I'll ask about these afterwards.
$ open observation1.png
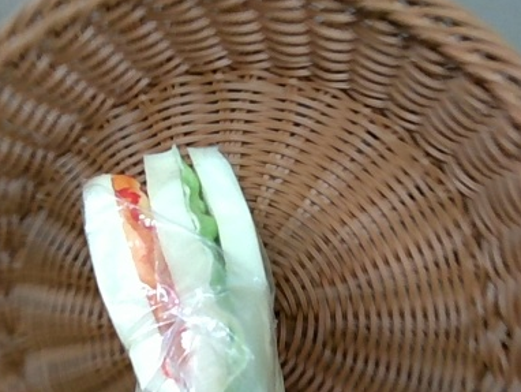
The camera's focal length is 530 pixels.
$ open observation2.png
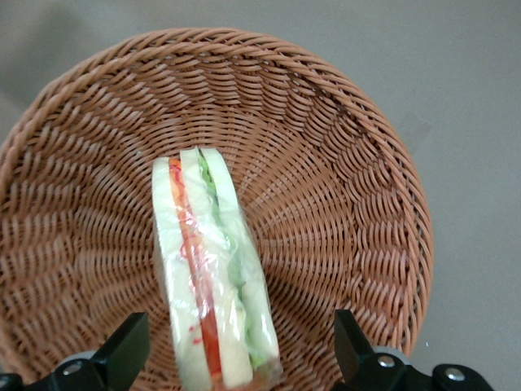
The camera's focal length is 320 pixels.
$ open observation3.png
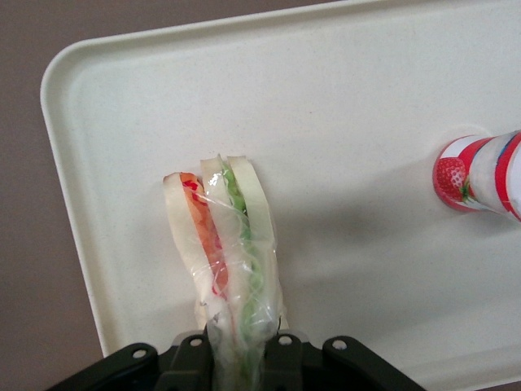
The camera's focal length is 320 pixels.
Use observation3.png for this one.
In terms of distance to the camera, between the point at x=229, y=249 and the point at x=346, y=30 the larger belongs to the point at x=346, y=30.
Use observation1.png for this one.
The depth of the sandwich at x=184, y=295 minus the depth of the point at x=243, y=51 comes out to -3.4 in.
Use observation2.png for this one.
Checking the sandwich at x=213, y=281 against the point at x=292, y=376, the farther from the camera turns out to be the point at x=292, y=376.
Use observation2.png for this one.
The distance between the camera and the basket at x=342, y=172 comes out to 9.4 in.
